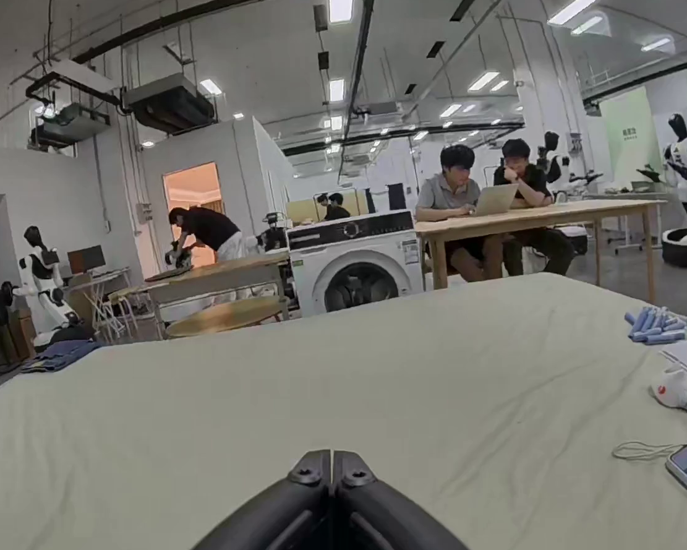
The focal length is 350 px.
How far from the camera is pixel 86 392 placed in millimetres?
703

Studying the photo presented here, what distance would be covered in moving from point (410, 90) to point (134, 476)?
986.6cm

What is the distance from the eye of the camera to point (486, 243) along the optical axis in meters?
2.221

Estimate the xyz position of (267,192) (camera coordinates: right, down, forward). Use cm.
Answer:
(-141.4, -156.8, 640.1)

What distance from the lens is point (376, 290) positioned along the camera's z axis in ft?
5.415

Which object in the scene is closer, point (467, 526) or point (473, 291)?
point (467, 526)

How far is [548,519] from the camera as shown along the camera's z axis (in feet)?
0.780

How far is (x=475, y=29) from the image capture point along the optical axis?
5637 mm

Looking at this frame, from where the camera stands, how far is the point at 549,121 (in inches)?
215.12

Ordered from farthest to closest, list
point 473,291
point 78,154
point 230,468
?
point 78,154, point 473,291, point 230,468

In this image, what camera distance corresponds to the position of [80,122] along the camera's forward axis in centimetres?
431.5

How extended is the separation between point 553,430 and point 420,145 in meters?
8.824

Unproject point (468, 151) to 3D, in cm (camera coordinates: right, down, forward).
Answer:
(83.8, -83.6, 219.1)

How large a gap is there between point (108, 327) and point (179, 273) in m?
3.067

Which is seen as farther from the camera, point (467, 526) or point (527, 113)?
point (527, 113)

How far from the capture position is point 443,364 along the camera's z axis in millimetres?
619

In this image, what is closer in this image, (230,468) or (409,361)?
(230,468)

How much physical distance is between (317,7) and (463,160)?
20.129 feet

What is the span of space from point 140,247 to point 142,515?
6364 millimetres

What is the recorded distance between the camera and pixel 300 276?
5.189 feet

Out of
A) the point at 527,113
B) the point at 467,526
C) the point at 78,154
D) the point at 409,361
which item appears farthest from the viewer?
the point at 527,113

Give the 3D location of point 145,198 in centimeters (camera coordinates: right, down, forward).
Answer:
(-375.8, -150.9, 593.6)

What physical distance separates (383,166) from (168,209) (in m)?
5.026
